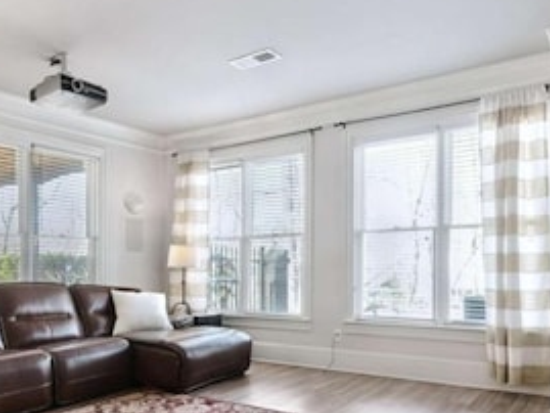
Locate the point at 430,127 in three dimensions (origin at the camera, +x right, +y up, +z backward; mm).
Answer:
(1347, 652, -4882)

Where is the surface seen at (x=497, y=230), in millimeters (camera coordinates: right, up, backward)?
(1729, -222, -4271)

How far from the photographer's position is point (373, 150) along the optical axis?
523cm

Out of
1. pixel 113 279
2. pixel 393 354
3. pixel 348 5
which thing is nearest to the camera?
pixel 348 5

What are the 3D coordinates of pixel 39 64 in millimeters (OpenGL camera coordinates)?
(-1870, 1090, -4136)

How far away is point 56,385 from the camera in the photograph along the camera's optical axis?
3532mm

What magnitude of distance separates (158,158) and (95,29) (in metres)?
2.98

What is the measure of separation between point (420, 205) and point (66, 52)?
3.24 metres

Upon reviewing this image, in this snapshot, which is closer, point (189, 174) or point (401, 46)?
point (401, 46)

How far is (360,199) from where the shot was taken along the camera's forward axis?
5215 millimetres

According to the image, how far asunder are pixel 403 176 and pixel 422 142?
341 millimetres

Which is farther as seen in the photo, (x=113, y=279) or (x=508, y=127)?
(x=113, y=279)

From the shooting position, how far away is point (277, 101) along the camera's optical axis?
17.4 ft

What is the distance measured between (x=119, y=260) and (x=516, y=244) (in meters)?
3.99

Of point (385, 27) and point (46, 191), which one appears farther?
point (46, 191)

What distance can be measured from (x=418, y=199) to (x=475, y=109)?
872mm

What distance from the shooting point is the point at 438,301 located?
15.4 feet

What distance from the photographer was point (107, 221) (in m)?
5.69

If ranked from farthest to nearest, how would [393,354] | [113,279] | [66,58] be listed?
[113,279] > [393,354] > [66,58]

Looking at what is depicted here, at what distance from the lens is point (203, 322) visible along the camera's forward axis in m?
5.38

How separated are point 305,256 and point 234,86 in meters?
1.84

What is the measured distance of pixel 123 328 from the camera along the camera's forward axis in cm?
459

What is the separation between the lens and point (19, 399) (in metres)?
3.27
